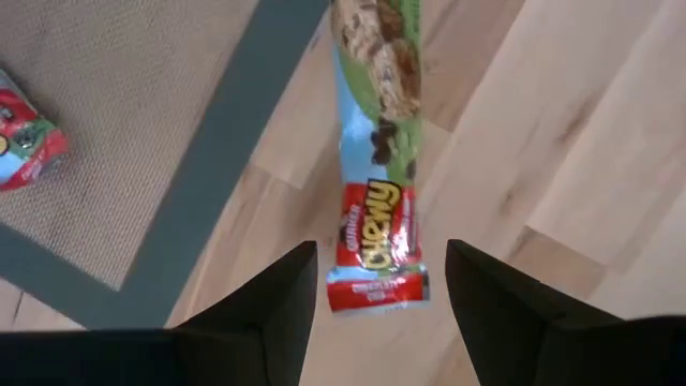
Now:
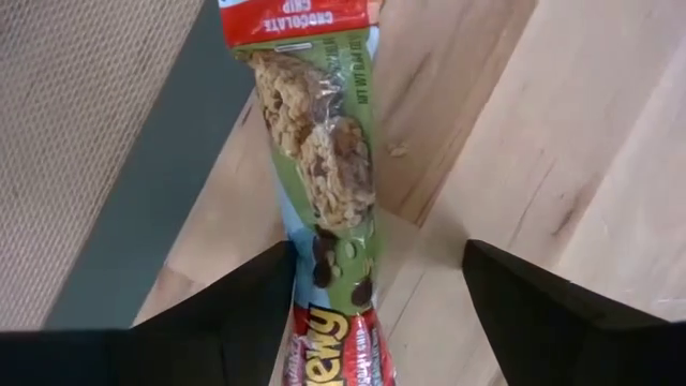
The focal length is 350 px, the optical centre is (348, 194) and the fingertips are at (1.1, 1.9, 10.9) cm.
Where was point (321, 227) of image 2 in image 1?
[384, 119]
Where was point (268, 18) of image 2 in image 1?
out of view
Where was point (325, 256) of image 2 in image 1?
[385, 141]
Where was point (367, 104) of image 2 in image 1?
[417, 33]
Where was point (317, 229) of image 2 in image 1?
[380, 122]
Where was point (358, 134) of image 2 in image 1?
[412, 53]
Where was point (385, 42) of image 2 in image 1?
out of view
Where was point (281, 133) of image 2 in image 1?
[356, 47]
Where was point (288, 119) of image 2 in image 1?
[364, 37]
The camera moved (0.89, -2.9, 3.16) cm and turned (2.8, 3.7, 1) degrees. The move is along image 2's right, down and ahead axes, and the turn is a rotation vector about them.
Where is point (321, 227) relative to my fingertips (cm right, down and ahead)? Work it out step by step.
Same point in image 1: (384, 119)
Lens distortion: small
Corrected for the turn = (384, 119) rotated by (-2.8, -3.7, -1) degrees = (360, 137)
Parallax in y = 137 − 227 = -90 px
Pixels from centre = 137 − 194 = -57 px
Depth = (focal length × move down − pixels from centre × move ahead) / parallax = (350 × (-2.9) − (-57) × 3.16) / (-90) = (-1015 − (-180.12)) / (-90) = -834.88 / (-90) = 9.3 cm
Right of the camera = (x − centre x) × depth / focal length = (321 − 348) × 9.3 / 350 = -0.7 cm
Down from the camera = (y − centre y) × depth / focal length = (227 − 194) × 9.3 / 350 = 0.9 cm
Offset = (right, down, depth) − fingertips = (-0.7, 0.9, 9.3) − (1.1, 1.9, 10.9) = (-1.8, -1.0, -1.6) cm
Is that point where the fingertips would close? maybe
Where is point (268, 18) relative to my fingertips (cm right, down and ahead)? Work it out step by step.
Same point in image 1: out of view, so can't triangulate
Depth by eye ≈ 9.2 cm
Right of the camera = (x − centre x) × depth / focal length = (268 − 348) × 9.2 / 350 = -2.1 cm
Down from the camera = (y − centre y) × depth / focal length = (18 − 194) × 9.2 / 350 = -4.6 cm
Offset = (right, down, depth) − fingertips = (-2.1, -4.6, 9.2) − (1.1, 1.9, 10.9) = (-3.2, -6.5, -1.7) cm
Is that point where the fingertips would close? no
